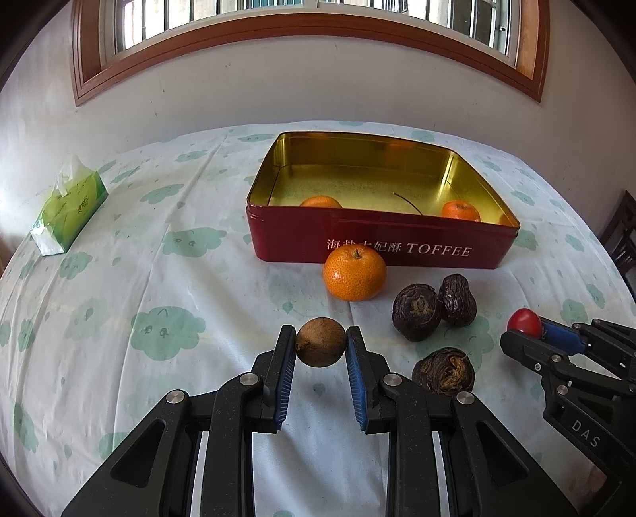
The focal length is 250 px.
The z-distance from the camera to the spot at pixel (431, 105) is 0.517 m.
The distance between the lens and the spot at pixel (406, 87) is 0.484 m.
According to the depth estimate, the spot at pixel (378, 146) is 0.287 m from the camera.
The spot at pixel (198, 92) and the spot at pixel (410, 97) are 0.562 m apart.
